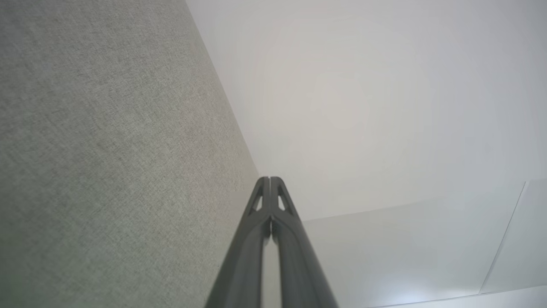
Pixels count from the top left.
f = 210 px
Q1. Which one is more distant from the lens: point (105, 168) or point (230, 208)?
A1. point (230, 208)

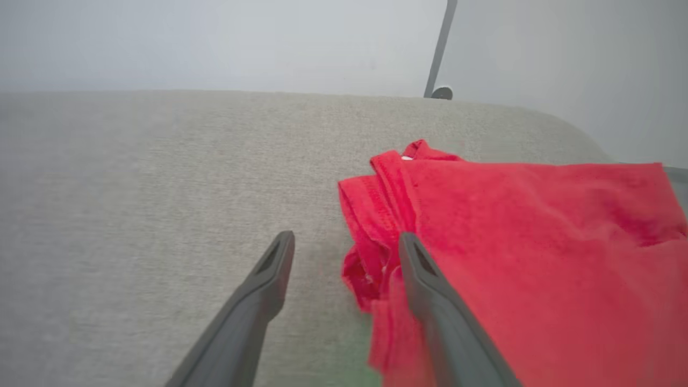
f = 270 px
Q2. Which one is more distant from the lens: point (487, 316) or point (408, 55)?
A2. point (408, 55)

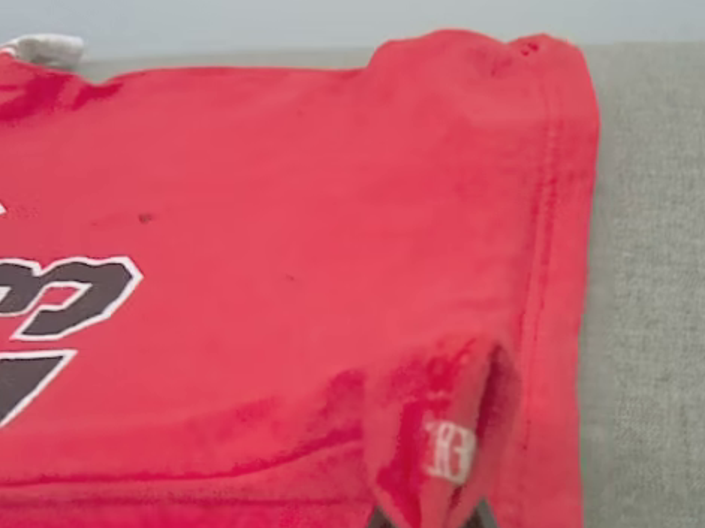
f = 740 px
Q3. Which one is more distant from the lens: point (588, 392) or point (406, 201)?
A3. point (406, 201)

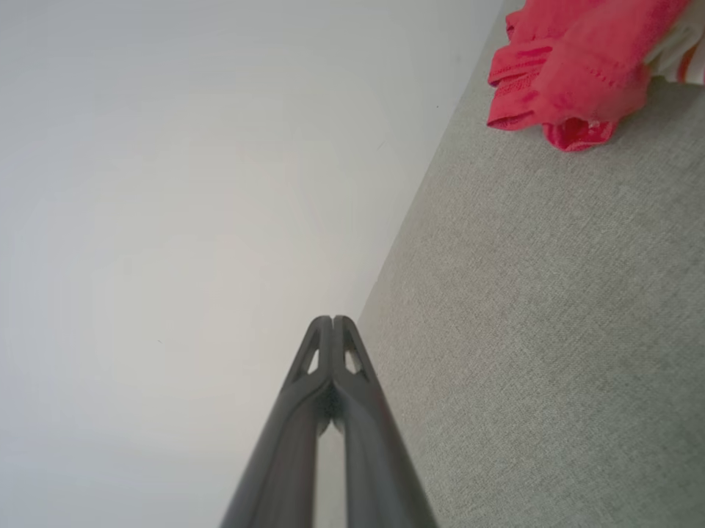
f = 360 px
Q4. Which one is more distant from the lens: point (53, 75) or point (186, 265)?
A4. point (186, 265)

